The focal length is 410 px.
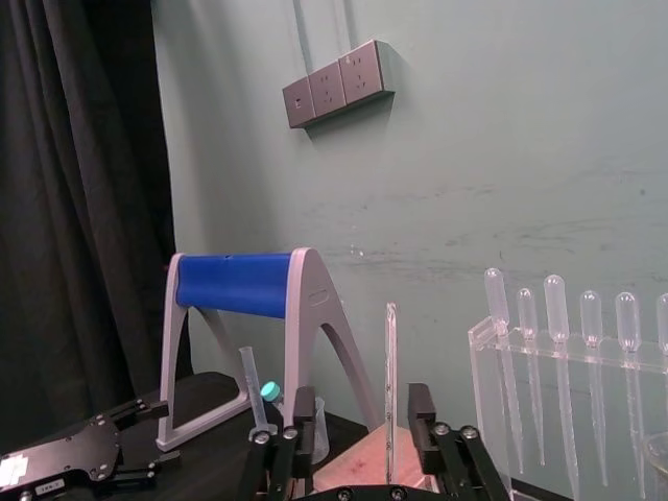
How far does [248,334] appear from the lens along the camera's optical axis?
127.1 centimetres

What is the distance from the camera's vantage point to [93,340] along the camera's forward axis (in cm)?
96.1

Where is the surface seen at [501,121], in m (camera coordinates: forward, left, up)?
(0.617, -0.246, 0.205)

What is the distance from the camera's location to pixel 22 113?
1.019 meters

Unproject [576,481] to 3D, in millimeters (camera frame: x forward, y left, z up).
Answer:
(341, -200, -188)

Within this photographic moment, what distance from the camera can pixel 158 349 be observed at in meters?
0.955

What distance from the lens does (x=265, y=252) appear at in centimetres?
113.0

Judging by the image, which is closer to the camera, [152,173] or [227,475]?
[227,475]

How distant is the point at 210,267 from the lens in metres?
0.542

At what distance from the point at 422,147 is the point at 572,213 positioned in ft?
0.880

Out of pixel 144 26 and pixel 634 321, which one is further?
pixel 144 26

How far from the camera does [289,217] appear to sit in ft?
3.361

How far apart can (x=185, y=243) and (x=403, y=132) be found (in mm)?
998

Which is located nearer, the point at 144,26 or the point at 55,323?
the point at 55,323

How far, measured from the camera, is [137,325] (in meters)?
0.927

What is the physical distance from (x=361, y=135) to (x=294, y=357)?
0.537m

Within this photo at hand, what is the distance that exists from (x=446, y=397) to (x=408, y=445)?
39.6 cm
